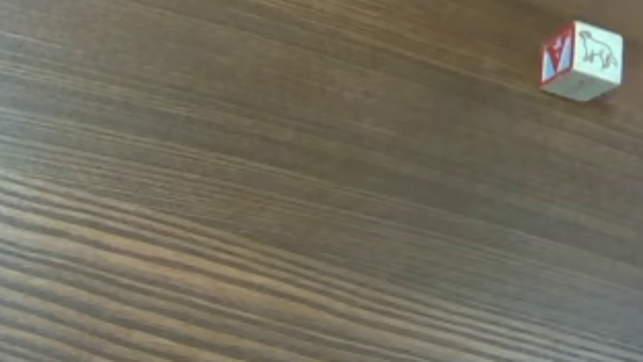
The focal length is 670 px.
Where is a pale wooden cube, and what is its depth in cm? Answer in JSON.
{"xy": [584, 52], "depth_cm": 34.8}
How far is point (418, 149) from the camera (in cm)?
34.7
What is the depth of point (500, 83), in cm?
36.8
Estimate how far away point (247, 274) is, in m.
0.312
